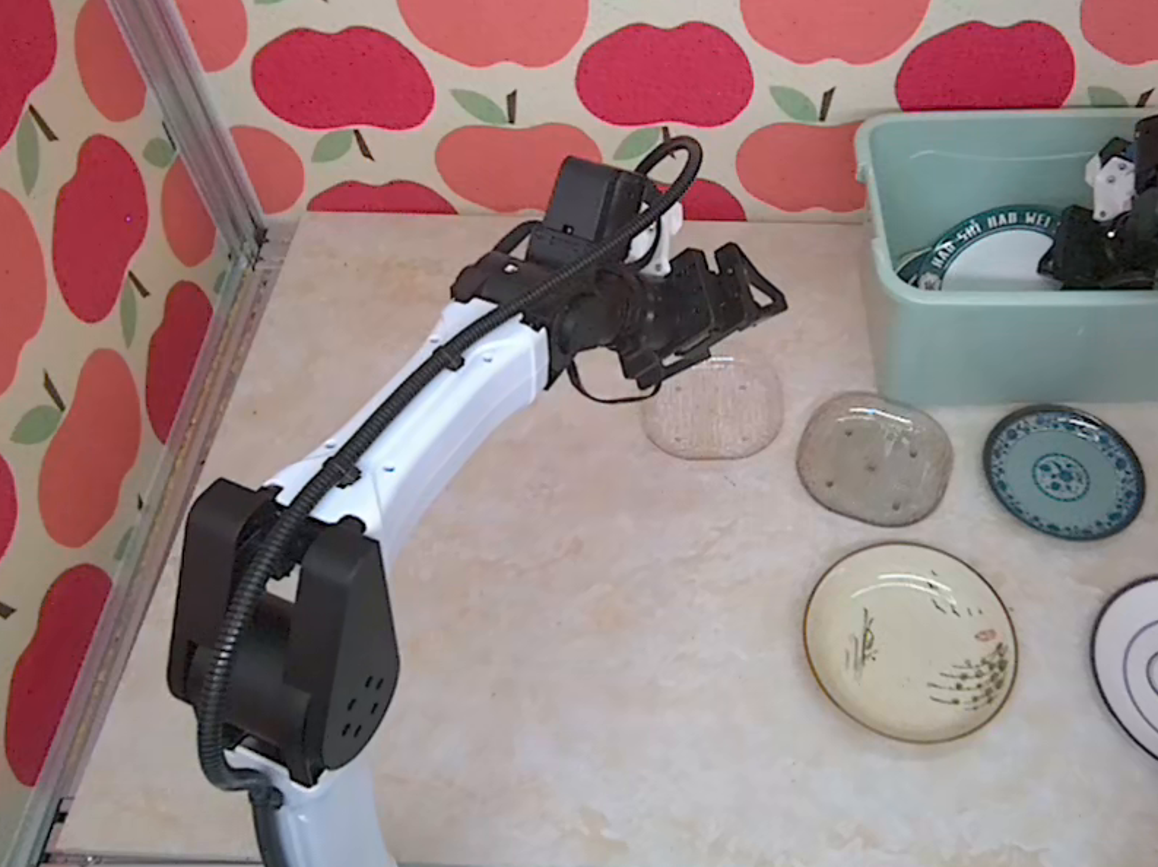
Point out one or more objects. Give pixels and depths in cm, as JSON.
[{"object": "clear grey glass plate", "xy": [863, 457], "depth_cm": 104.7}]
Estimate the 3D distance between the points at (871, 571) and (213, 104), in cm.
82.8
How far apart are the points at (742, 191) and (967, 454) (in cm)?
40.6
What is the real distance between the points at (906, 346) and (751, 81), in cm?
33.6
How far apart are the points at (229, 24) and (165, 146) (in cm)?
15.7
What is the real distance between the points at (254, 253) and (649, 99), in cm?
50.2
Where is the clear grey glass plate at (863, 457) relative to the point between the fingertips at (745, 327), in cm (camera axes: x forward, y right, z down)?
17.4, 12.3, 12.7
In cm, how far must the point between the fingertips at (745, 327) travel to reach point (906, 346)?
20.7
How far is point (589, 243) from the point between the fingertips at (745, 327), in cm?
21.7
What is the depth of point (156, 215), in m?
1.098
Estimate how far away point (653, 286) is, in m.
0.769
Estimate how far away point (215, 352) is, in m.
1.195
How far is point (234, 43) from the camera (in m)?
1.082
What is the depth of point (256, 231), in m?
1.253
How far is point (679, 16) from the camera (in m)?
1.069
